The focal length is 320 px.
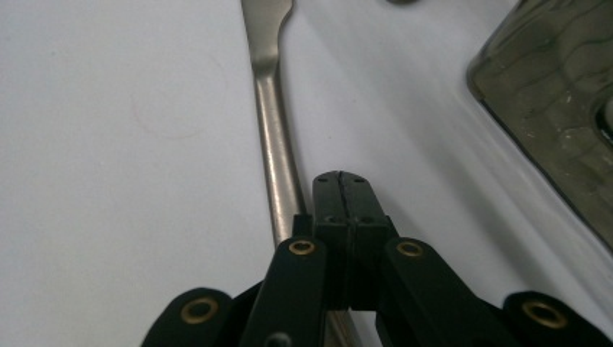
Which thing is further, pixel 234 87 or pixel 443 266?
pixel 234 87

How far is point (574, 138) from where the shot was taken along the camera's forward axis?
89 mm

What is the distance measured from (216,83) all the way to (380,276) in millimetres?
95

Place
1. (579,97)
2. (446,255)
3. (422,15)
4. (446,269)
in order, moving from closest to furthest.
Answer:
(446,269)
(579,97)
(446,255)
(422,15)

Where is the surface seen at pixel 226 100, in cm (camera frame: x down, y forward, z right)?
(-2.8, 12.2, -3.1)

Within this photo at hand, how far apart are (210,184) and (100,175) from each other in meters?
0.04

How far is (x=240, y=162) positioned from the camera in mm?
116

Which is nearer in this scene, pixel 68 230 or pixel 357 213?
pixel 357 213

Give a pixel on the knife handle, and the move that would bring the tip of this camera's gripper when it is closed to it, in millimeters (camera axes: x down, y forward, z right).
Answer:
[278,152], offset (-14, 3, -19)

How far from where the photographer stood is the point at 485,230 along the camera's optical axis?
0.10 meters

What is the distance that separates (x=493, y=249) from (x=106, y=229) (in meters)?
0.14

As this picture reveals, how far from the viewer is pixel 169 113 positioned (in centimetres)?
12.2

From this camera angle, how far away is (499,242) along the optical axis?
0.341 ft

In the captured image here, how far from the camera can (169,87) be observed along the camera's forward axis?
0.409 ft

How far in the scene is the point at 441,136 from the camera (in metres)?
0.11

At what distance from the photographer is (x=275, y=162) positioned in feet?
0.38

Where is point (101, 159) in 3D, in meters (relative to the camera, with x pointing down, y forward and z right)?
(-0.005, 0.120, -0.078)

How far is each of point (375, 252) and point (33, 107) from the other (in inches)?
5.71
